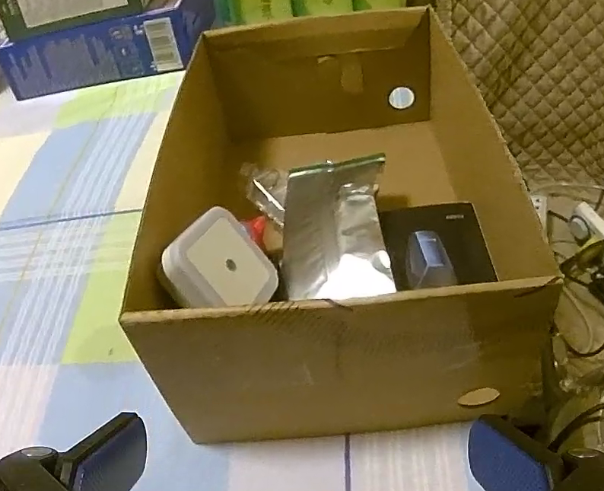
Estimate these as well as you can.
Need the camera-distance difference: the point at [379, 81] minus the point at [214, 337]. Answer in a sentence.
The depth of the point at [379, 81] minus the depth of the point at [214, 337] comes out to 263 mm.
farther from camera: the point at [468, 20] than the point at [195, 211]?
yes
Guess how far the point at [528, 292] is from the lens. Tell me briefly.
The point at [528, 292] is at a depth of 250 mm.
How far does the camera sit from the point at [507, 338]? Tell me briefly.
The point at [507, 338] sits 275 mm from the camera.
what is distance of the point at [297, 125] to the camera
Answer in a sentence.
Measured from the camera, the point at [297, 125] is 568 mm away.
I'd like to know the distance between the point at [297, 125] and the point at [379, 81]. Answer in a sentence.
As the crow flies, the point at [297, 125] to the point at [379, 81] is 95 mm.
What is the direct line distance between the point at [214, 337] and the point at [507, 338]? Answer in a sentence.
distance from the point at [214, 337] to the point at [507, 338] is roughly 147 mm
